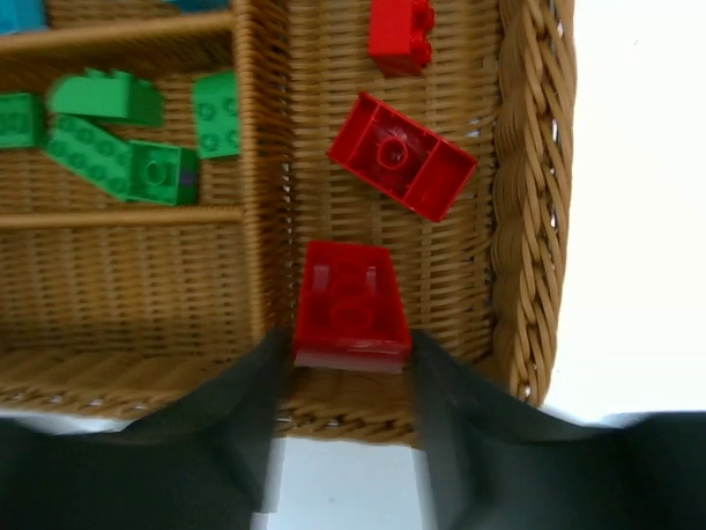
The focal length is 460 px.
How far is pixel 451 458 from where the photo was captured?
0.296 ft

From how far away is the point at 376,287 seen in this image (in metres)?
0.157

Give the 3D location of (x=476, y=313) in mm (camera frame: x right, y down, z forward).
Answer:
(63, 24, 230)

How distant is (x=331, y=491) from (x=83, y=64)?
28.0 cm

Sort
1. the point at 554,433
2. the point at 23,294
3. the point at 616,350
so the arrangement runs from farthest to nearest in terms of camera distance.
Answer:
the point at 23,294 → the point at 616,350 → the point at 554,433

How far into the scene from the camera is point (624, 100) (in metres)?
0.212

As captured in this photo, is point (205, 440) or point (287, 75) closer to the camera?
point (205, 440)

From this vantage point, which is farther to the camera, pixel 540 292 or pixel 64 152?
pixel 64 152

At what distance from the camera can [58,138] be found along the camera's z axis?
27.3 centimetres

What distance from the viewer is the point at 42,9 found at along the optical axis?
0.271 metres

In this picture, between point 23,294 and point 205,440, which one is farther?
point 23,294

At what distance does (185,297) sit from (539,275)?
8.00 inches

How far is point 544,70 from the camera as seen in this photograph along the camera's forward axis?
169 mm

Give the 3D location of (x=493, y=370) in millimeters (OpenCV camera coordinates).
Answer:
(66, 49, 211)

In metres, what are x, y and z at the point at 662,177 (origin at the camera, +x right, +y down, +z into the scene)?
(0.146, -0.041, 0.212)

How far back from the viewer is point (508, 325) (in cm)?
19.4

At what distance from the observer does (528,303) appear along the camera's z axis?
0.178 meters

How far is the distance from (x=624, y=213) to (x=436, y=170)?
10.1cm

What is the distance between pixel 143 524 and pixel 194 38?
0.208 m

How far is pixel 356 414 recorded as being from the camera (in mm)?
203

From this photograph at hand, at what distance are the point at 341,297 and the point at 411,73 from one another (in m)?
0.131

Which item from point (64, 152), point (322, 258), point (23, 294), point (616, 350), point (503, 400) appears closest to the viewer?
point (503, 400)

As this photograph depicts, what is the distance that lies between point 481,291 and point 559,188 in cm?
7.3
